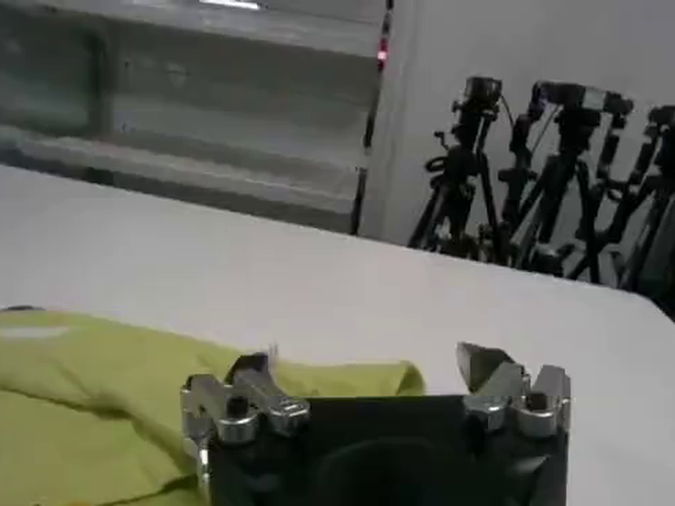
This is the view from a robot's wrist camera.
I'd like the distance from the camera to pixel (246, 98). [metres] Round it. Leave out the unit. 1.4
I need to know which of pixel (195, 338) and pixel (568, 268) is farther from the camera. pixel (568, 268)
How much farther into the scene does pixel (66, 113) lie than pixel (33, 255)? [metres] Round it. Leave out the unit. 0.9
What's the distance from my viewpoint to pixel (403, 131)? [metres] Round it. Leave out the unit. 1.5
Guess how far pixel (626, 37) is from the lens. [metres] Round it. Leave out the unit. 1.4
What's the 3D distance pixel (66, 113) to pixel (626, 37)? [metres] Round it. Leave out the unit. 1.7
